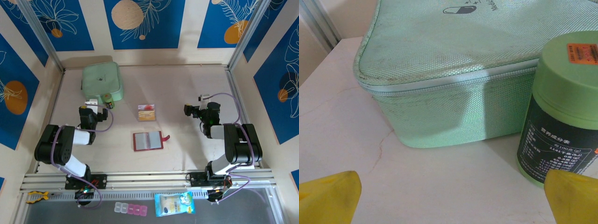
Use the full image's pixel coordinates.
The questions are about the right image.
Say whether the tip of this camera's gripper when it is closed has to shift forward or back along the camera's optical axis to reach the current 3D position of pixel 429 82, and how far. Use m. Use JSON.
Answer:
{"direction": "forward", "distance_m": 0.031}

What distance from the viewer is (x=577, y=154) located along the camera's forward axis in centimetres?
10.4

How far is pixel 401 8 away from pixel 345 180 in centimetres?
20.8

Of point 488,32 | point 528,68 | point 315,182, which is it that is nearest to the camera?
point 315,182

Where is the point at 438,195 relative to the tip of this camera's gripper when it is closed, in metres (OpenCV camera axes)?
(-0.010, 0.037, 0.064)

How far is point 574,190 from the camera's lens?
7.2cm

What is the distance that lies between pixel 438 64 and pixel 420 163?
0.335 ft

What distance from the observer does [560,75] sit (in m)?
0.08

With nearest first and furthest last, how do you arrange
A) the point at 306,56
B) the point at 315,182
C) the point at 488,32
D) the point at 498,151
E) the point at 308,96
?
the point at 315,182 → the point at 488,32 → the point at 498,151 → the point at 308,96 → the point at 306,56

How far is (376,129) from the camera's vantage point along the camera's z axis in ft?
0.72

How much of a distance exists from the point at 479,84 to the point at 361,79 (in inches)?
3.28

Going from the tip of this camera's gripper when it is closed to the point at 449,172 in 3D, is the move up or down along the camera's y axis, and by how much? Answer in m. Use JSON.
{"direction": "down", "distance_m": 0.021}

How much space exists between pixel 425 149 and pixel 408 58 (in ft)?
0.31

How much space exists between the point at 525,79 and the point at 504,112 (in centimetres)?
3.3

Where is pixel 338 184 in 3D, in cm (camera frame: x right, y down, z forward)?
(-4.7, 3.1, 7.9)

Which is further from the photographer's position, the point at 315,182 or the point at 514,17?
the point at 514,17

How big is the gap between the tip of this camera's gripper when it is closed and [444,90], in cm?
6.1

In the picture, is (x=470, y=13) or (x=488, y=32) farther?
(x=470, y=13)

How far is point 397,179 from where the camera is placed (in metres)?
0.17

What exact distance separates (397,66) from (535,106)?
0.313 ft

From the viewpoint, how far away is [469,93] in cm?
13.0

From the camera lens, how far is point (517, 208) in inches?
5.57

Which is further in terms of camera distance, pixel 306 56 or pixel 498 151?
pixel 306 56

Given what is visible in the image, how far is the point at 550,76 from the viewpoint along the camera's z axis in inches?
3.43

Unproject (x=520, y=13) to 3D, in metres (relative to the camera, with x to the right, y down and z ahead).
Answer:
(0.065, -0.088, 0.163)

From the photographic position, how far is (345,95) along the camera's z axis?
0.28m

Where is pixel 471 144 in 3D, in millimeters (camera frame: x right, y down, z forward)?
(23, 33, 185)
